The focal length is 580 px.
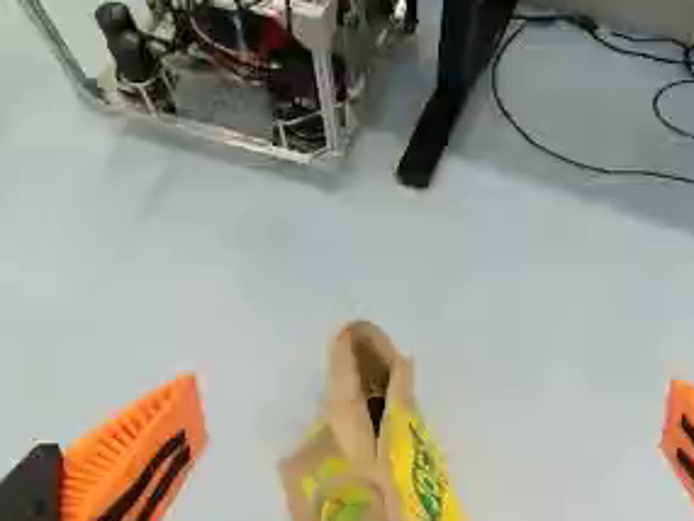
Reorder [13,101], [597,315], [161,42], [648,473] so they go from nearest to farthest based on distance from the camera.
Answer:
[648,473] < [597,315] < [161,42] < [13,101]

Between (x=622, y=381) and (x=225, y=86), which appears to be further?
(x=225, y=86)

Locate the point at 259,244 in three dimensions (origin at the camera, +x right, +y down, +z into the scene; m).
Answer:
(-0.152, -0.027, 1.081)

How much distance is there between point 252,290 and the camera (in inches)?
40.99

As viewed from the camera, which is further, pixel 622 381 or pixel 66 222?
pixel 66 222

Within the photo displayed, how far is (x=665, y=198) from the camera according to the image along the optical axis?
3.481 feet

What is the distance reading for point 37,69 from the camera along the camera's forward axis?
1319mm

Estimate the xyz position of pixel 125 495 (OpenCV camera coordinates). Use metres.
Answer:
(-0.051, 0.055, 0.144)

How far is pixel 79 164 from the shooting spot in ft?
3.916

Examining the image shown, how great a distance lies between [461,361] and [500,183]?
14.54 inches

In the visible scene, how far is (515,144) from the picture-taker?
1.145m

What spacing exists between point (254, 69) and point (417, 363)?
0.591 metres

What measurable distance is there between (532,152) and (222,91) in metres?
0.619

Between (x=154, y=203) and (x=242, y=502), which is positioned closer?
(x=242, y=502)

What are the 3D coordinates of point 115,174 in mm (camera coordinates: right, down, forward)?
(-430, -162, 1177)

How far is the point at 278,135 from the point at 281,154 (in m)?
0.036

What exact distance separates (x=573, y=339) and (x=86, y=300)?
0.831 meters

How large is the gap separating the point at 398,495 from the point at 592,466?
0.415 m

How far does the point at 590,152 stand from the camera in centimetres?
112.4

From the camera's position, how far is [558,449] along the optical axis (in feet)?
2.858

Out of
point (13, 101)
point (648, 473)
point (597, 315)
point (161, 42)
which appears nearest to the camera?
point (648, 473)

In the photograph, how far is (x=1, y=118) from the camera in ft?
4.136

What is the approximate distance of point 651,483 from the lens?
834 mm
